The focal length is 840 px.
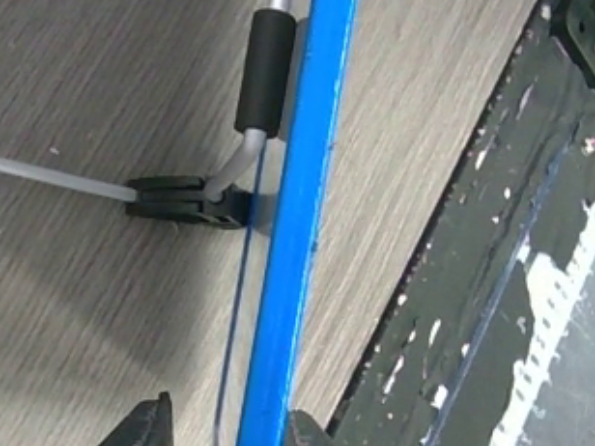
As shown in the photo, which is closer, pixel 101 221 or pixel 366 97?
pixel 101 221

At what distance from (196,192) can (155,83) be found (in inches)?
1.83

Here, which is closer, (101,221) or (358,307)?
(101,221)

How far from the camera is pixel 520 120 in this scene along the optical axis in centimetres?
46.1

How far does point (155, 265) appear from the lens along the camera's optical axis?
1.026ft

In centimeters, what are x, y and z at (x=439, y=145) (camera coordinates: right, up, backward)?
(6.8, 3.6, -42.0)

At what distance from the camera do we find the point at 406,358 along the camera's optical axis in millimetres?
405

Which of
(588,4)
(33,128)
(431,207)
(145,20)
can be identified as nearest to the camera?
(33,128)

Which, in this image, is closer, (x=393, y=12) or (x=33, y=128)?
(x=33, y=128)

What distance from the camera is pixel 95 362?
0.969 feet

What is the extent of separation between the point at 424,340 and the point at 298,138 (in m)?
0.318

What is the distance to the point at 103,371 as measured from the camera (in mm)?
298

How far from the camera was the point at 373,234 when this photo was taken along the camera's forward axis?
390 mm

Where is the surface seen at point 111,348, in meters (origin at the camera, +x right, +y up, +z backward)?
(-0.069, -0.046, -0.299)

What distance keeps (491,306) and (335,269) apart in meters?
0.115

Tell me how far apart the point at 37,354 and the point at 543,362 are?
30.5 cm

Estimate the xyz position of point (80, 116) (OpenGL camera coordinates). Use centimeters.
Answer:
(-7.6, 3.7, -29.3)

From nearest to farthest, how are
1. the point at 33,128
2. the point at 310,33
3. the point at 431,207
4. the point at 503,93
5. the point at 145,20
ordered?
1. the point at 310,33
2. the point at 33,128
3. the point at 145,20
4. the point at 431,207
5. the point at 503,93

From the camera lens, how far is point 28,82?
0.918ft

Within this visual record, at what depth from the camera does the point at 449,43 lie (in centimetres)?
42.3

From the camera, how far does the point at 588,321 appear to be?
1.668 ft

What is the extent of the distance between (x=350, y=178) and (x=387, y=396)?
106 mm

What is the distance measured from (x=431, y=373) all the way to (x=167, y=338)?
0.159m
